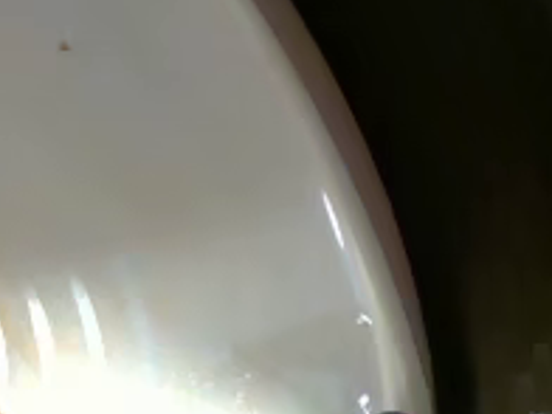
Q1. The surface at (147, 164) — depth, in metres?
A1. 0.097m, roughly.

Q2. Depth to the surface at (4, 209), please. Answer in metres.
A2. 0.109m from the camera.

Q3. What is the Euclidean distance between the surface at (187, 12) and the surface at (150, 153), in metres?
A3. Straight line: 0.016m.

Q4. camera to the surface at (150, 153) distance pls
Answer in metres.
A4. I'd say 0.096m.

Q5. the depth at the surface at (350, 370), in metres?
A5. Somewhere near 0.098m.

